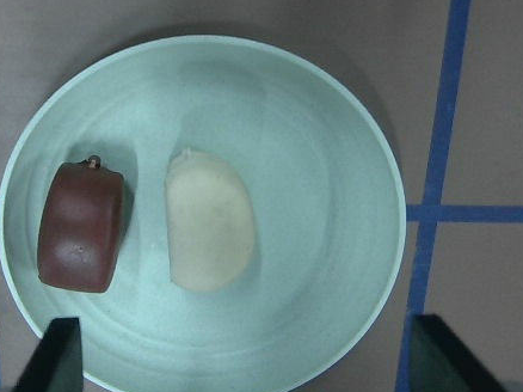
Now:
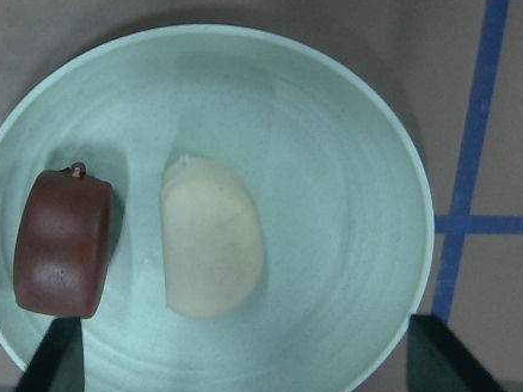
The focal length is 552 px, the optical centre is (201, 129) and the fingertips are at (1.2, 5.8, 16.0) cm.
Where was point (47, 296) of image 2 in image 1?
[67, 271]
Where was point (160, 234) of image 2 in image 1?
[165, 220]
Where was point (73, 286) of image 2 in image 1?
[90, 261]
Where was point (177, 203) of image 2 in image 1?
[179, 189]
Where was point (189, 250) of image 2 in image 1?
[190, 229]
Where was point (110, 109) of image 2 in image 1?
[122, 109]
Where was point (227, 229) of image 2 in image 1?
[223, 212]
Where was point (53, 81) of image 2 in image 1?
[73, 85]
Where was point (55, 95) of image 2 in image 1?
[75, 96]
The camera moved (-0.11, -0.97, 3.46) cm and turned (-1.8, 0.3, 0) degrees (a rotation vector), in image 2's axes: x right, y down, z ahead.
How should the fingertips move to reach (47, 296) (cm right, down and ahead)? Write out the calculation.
In image 1: (67, 271)
Lens distortion: small
Corrected for the turn = (67, 271) rotated by (1.8, -0.3, 0) degrees = (65, 253)
Disparity in y = 253 - 296 = -43 px
Pixels from centre = 253 - 129 = 124 px
Depth = (focal length * move down - pixels from centre * move ahead) / disparity = (552 * (-0.97) - 124 * 3.46) / (-43) = (-535.44 - 429.04) / (-43) = -964.48 / (-43) = 22.4 cm
Right of the camera = (x - centre x) * depth / focal length = (47 - 201) * 22.4 / 552 = -6.2 cm
Down from the camera = (y - centre y) * depth / focal length = (296 - 129) * 22.4 / 552 = 6.8 cm
From the fingertips = (right, down, depth) - fingertips = (-6.2, 6.8, 22.4) - (1.2, 5.8, 16.0) = (-7.4, 1.0, 6.4) cm
Between the fingers? no
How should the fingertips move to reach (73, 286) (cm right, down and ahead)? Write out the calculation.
In image 1: (90, 261)
Lens distortion: small
Corrected for the turn = (90, 261) rotated by (1.8, -0.3, 0) degrees = (88, 243)
Disparity in y = 243 - 286 = -43 px
Pixels from centre = 243 - 129 = 114 px
Depth = (focal length * move down - pixels from centre * move ahead) / disparity = (552 * (-0.97) - 114 * 3.46) / (-43) = (-535.44 - 394.44) / (-43) = -929.88 / (-43) = 21.6 cm
Right of the camera = (x - centre x) * depth / focal length = (73 - 201) * 21.6 / 552 = -5.0 cm
Down from the camera = (y - centre y) * depth / focal length = (286 - 129) * 21.6 / 552 = 6.1 cm
From the fingertips = (right, down, depth) - fingertips = (-5.0, 6.1, 21.6) - (1.2, 5.8, 16.0) = (-6.2, 0.3, 5.6) cm
Between the fingers? no
